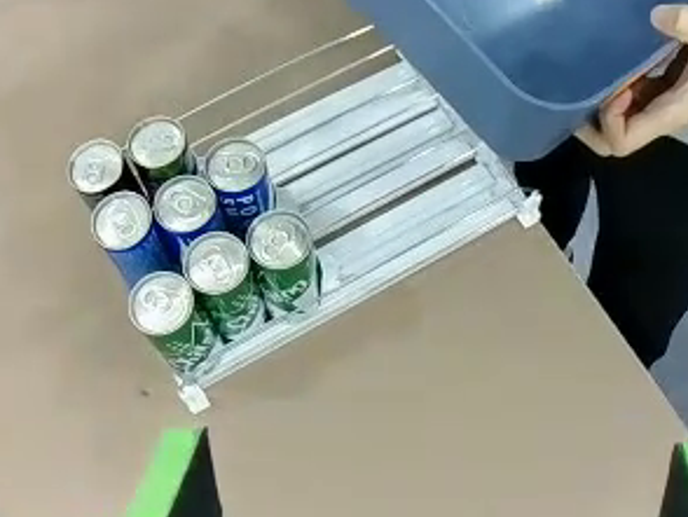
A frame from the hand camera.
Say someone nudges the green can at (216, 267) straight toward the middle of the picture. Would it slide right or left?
right
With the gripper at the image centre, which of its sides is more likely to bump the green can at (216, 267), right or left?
left
